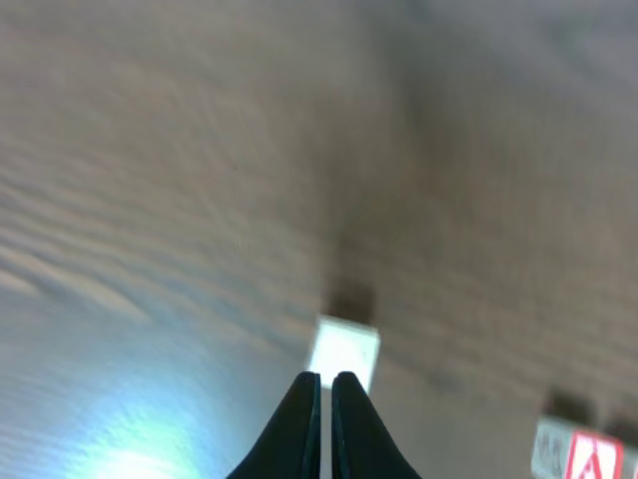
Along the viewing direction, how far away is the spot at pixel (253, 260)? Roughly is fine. 10 inches.
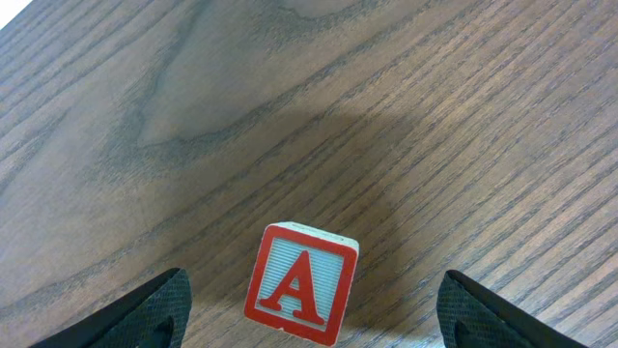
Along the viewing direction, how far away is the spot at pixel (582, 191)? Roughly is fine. 5 inches.
